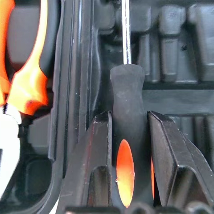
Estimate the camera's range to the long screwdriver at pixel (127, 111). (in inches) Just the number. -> 4.0
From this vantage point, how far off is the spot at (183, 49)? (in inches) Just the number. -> 4.5
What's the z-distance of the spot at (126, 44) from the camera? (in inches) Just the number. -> 4.3
